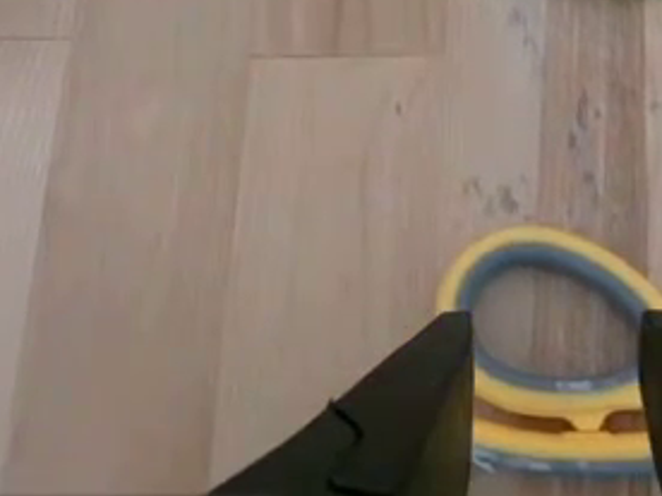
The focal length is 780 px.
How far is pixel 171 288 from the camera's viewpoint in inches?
6.94

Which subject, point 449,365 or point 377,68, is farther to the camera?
point 377,68

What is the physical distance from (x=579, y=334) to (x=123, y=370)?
96 mm

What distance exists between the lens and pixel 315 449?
6.9 cm

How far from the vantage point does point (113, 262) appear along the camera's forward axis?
0.591ft

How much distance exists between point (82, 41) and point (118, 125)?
2.3 centimetres

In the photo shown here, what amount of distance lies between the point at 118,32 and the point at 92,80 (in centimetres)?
1.3

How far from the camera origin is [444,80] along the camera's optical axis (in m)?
0.170

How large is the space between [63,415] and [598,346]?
0.370ft

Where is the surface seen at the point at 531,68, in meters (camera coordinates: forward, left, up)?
(0.166, -0.044, 0.040)

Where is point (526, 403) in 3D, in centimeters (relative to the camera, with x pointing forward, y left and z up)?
(14.7, -3.8, -3.0)

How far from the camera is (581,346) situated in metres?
0.153

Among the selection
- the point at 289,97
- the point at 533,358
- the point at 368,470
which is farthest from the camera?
the point at 289,97

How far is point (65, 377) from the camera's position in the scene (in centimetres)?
17.9

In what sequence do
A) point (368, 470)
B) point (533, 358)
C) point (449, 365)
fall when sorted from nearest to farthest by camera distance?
point (368, 470) < point (449, 365) < point (533, 358)

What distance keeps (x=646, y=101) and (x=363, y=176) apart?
2.51 inches

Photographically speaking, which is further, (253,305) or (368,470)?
(253,305)

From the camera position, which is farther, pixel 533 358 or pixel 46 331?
pixel 46 331

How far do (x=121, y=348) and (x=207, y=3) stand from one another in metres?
0.080

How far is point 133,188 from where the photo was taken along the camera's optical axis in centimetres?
18.2

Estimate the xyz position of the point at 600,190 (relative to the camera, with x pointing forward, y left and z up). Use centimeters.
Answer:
(15.8, -5.7, 1.2)

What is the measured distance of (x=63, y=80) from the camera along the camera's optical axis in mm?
190

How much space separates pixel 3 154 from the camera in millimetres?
191
